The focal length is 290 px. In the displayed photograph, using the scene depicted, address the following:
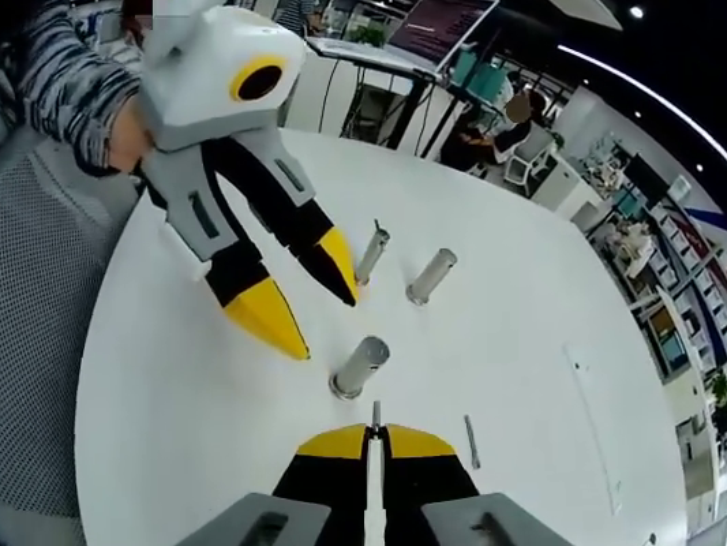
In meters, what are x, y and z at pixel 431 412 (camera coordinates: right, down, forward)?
(0.059, 0.118, 0.221)

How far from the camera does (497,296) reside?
359mm

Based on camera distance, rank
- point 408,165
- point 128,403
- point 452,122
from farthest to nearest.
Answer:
1. point 452,122
2. point 408,165
3. point 128,403

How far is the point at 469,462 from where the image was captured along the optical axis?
0.20 metres

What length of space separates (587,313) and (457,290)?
36.3 cm

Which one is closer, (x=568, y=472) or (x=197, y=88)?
(x=197, y=88)

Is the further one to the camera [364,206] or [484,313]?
[364,206]

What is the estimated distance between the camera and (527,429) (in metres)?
0.24

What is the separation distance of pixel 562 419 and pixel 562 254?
18.12 inches

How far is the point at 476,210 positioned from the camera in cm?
51.1

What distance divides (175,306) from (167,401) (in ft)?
0.27

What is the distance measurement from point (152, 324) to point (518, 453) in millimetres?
356

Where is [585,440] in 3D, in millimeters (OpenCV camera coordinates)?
(300, 213, 250)

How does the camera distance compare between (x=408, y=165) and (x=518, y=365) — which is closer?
(x=518, y=365)

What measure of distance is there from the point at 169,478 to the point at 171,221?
0.16 m

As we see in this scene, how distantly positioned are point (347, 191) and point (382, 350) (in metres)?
0.27

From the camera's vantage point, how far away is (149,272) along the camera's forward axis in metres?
0.21

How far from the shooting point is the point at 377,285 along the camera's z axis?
29.4 centimetres

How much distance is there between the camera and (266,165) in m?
0.15

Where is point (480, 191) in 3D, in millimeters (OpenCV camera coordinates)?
(259, -184, 591)

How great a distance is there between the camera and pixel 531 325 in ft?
1.15

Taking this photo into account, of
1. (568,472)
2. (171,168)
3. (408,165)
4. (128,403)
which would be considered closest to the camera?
(171,168)

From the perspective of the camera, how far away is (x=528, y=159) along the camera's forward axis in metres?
2.09
